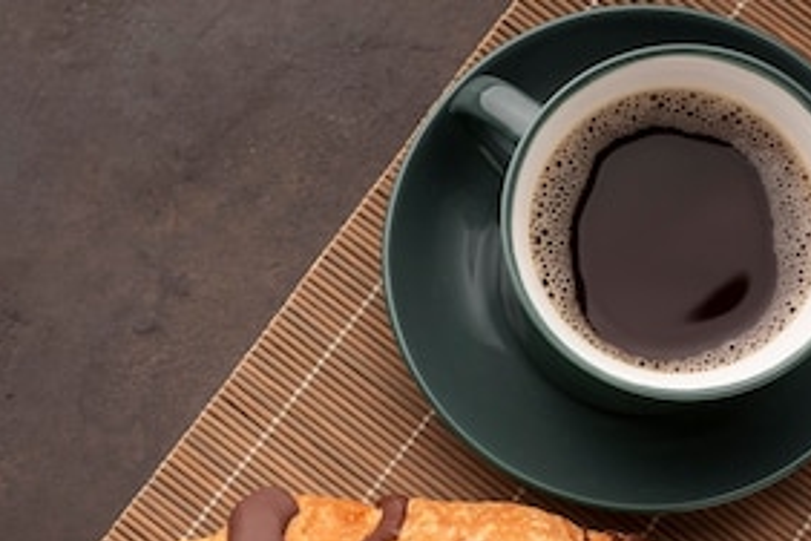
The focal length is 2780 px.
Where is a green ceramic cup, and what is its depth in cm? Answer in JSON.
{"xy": [685, 110], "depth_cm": 64.6}
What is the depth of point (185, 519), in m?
0.706
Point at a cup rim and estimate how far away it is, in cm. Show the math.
Position in the image: (717, 375)
Edge pixels: (662, 401), (714, 47)
Size in pixels = √((714 − 662)² + (401 − 47)²) = 358 px
Actual size ≈ 8.1 cm
Distance from the camera = focal length × actual size ÷ size in pixels = 2780 × 8.1 ÷ 358 = 62.9 cm
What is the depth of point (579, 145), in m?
0.642
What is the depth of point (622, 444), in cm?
66.2
